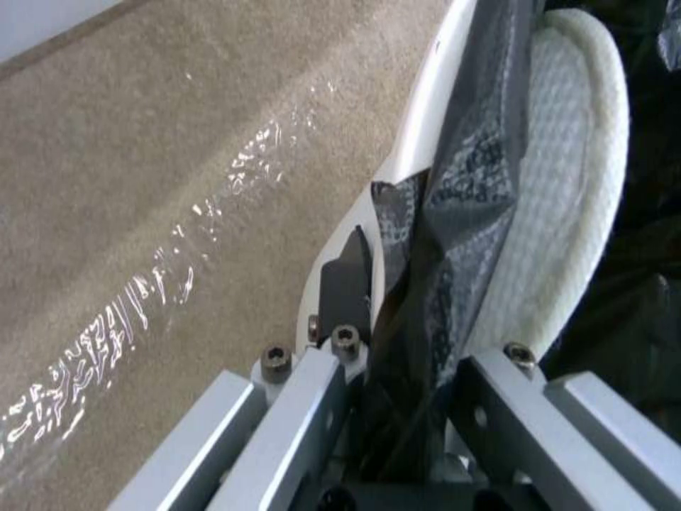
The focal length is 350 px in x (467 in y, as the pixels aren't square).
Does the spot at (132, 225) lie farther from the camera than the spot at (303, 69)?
no
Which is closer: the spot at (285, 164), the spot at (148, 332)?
the spot at (148, 332)
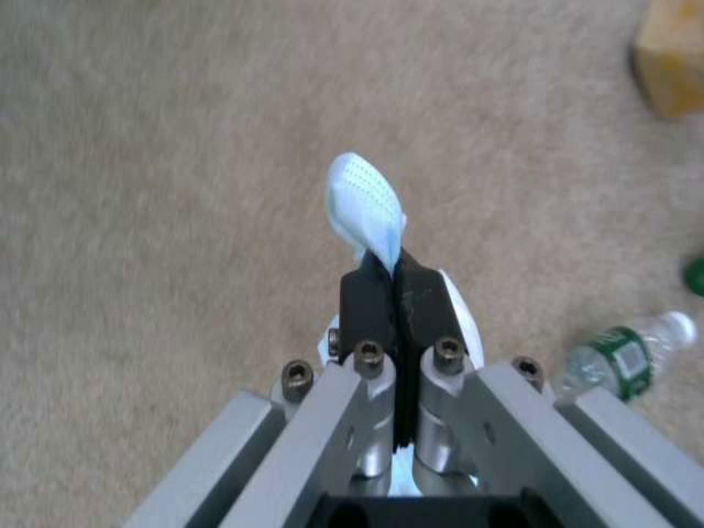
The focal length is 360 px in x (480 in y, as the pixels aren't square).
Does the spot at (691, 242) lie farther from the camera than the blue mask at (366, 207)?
yes
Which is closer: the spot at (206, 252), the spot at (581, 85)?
the spot at (206, 252)
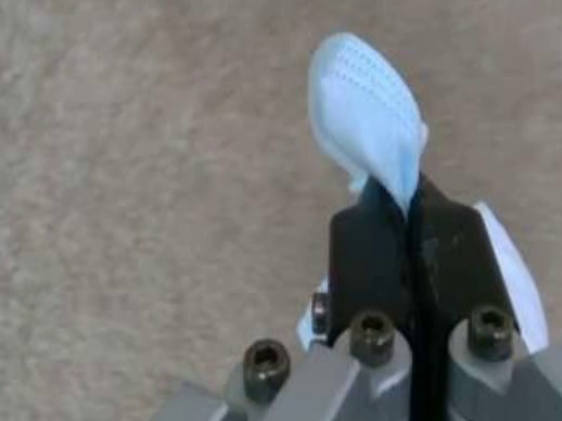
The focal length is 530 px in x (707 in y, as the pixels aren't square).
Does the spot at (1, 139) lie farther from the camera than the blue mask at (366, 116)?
yes
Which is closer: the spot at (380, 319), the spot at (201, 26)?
the spot at (380, 319)
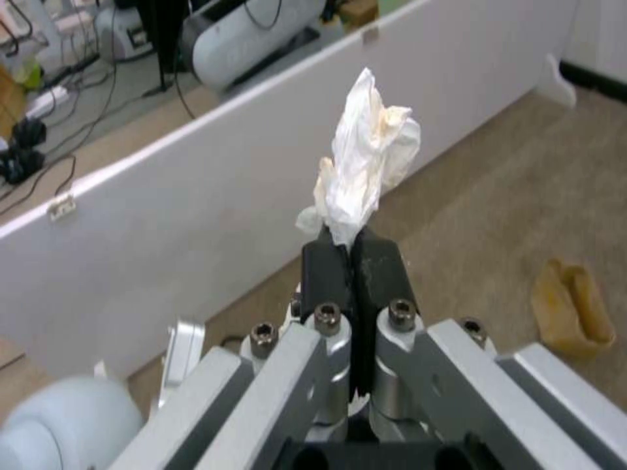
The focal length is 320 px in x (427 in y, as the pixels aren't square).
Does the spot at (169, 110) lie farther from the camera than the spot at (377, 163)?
yes
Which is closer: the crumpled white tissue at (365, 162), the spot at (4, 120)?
the crumpled white tissue at (365, 162)
